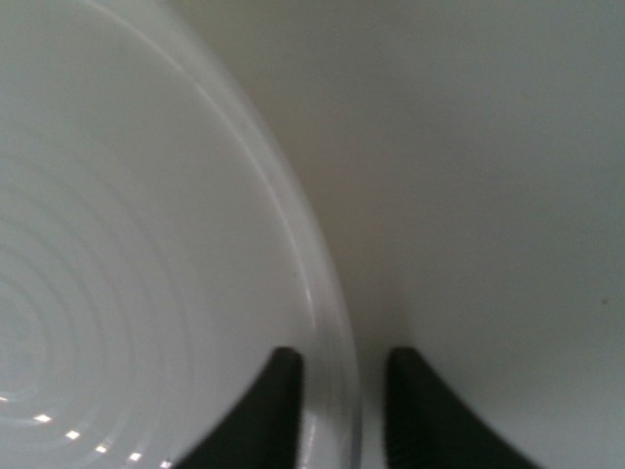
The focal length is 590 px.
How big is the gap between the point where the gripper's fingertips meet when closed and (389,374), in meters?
0.018

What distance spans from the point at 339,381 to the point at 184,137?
0.067m

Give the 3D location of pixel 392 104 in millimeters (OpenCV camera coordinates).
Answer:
(16, -27, 121)

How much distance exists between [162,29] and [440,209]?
0.231 feet

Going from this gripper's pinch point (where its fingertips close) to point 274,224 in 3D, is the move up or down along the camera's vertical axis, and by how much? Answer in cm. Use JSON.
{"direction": "up", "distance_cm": 3.4}

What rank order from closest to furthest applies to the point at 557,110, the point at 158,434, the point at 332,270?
1. the point at 557,110
2. the point at 332,270
3. the point at 158,434

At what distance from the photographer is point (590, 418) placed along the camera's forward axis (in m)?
0.125

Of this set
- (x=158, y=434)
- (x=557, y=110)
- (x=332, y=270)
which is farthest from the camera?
(x=158, y=434)

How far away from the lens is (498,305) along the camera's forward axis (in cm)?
12.6

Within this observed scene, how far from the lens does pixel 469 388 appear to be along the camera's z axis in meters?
0.133

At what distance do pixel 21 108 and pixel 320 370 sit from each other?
0.097 metres

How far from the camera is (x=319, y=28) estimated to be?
12.0cm

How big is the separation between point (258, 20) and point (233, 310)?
6.7 cm

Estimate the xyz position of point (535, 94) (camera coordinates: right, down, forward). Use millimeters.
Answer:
(43, -27, 113)

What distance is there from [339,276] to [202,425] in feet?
0.182

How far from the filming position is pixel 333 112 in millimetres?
124

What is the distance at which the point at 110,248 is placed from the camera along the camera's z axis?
0.491ft

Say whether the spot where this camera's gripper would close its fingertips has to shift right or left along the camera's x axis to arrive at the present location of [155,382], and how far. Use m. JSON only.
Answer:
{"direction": "left", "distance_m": 0.048}

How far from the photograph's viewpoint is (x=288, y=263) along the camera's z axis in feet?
0.450

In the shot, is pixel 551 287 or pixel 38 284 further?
pixel 38 284

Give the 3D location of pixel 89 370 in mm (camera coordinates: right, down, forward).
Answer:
(-61, 37, 161)

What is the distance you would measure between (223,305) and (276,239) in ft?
0.074

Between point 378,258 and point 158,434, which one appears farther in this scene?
point 158,434

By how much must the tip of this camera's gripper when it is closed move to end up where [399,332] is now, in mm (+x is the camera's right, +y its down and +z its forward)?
(13, -9, 16)

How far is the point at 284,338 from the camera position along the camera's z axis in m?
0.140

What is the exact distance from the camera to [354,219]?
13.0cm

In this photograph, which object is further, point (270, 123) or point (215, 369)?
point (215, 369)
